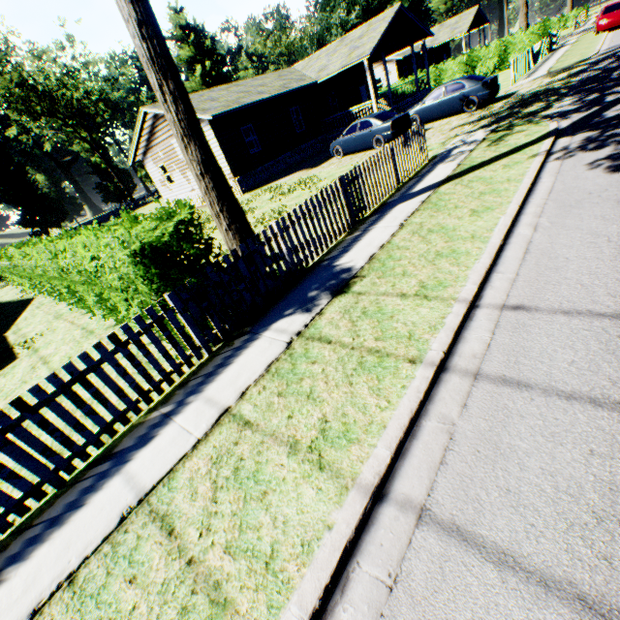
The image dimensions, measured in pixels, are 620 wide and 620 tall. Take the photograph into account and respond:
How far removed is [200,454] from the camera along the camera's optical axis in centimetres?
349

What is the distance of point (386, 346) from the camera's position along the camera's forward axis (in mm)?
3881

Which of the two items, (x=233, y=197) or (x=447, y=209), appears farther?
(x=233, y=197)

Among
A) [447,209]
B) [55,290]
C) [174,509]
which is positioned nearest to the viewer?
[174,509]

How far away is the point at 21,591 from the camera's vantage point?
290 centimetres

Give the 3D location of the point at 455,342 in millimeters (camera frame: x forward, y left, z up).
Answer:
(3699, -1740, -387)

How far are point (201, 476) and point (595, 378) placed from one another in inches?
153

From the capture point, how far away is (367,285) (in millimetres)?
5250

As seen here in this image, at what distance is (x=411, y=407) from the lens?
120 inches

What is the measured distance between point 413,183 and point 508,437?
8.17 metres

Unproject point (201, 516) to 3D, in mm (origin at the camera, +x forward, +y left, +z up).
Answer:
(2875, 1002, -1918)

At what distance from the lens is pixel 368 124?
16047 millimetres

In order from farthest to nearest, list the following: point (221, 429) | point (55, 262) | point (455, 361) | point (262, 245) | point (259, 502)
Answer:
point (55, 262) → point (262, 245) → point (221, 429) → point (455, 361) → point (259, 502)

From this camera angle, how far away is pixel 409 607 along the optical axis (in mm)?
1999

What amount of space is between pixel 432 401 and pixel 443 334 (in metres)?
0.90

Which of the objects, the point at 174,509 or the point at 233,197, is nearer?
the point at 174,509

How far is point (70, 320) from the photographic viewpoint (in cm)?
1027

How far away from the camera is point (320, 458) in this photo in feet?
9.65

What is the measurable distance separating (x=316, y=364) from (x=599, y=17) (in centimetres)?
3758

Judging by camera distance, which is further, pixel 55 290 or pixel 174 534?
pixel 55 290

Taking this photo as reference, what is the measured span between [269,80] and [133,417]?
27.1m

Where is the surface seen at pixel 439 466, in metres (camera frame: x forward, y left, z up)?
(2.63, -1.10, -1.33)

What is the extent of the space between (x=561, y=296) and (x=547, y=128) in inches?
325
